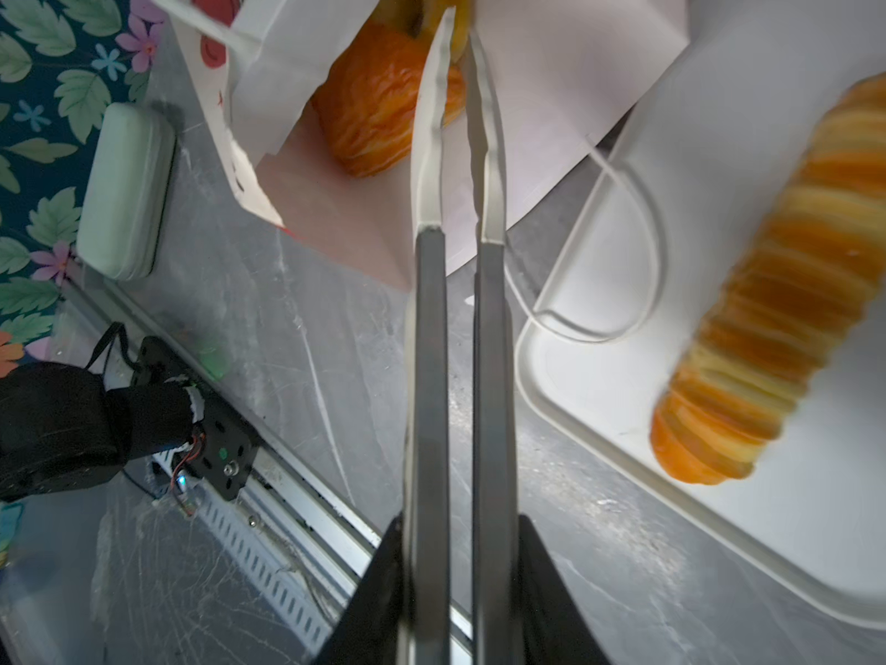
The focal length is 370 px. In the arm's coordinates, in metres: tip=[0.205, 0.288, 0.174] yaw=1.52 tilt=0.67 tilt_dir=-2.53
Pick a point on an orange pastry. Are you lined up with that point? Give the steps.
Orange pastry: at (365, 98)
Spot straight below the gripper: (562, 416)
Error right in the picture ~ -0.114 m
Error up in the picture ~ 0.192 m
Picture right, in the arm's axes = (cos(yaw), sin(yaw)) = (cos(1.52), sin(1.52)) = (0.051, 0.999)
Picture up, in the arm's axes = (-sin(yaw), cos(yaw)) = (-0.999, 0.051)
Move = error right * picture right + error up * picture up = -0.114 * (0.051, 0.999) + 0.192 * (-0.999, 0.051) = (-0.198, -0.104) m
New position = tip + move = (0.205, 0.288) + (-0.198, -0.104) = (0.007, 0.184) m
Distance to move = sqrt((-0.198)**2 + (-0.104)**2) = 0.224 m
Lined up (within 0.02 m)? 0.224 >= 0.02, so no
